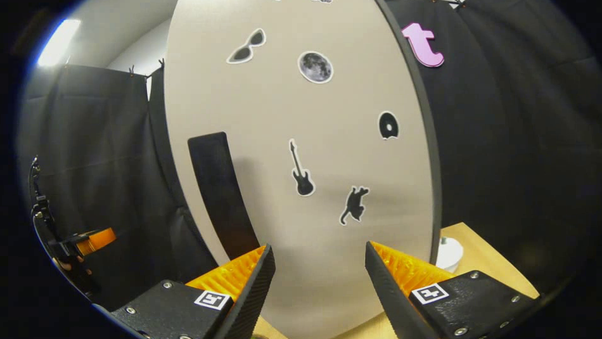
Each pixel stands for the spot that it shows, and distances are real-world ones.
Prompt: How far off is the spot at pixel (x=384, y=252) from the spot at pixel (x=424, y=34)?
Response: Just about 109.4 cm.

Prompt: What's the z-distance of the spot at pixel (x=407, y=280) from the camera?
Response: Approximately 8.5 cm.

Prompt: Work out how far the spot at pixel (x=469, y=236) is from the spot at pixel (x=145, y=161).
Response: I'd say 140.1 cm.

